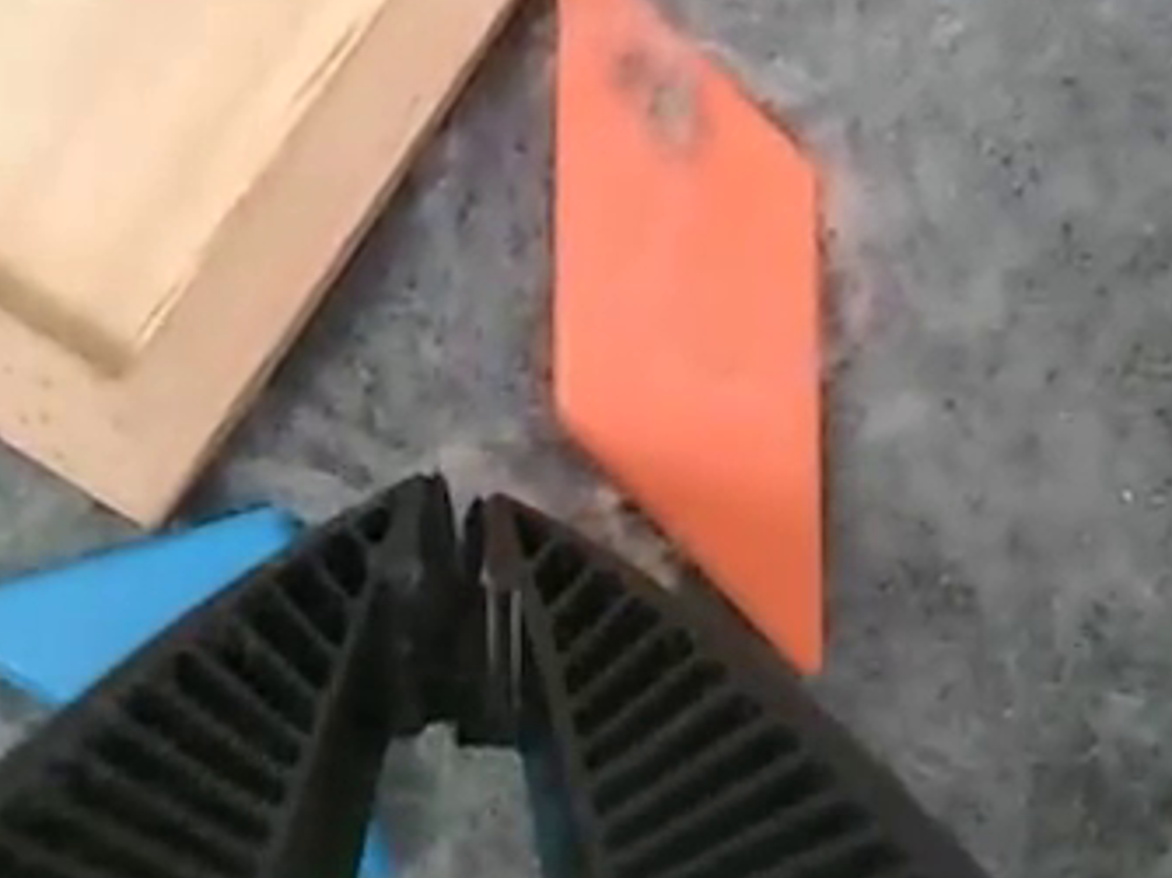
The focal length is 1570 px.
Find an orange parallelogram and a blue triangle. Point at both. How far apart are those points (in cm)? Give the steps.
Orange parallelogram: at (687, 316), depth ≈ 14.8 cm
Blue triangle: at (57, 631), depth ≈ 13.8 cm
Gap in the image plane ≈ 6.2 cm
Depth gap = 14.8 - 13.8 = 1.0 cm
Distance = √(gap in the image plane² + depth gap²) = √(6.2² + 1.0²) = 6.3 cm
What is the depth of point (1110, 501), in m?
0.163
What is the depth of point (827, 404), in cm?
15.9
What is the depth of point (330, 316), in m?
0.154
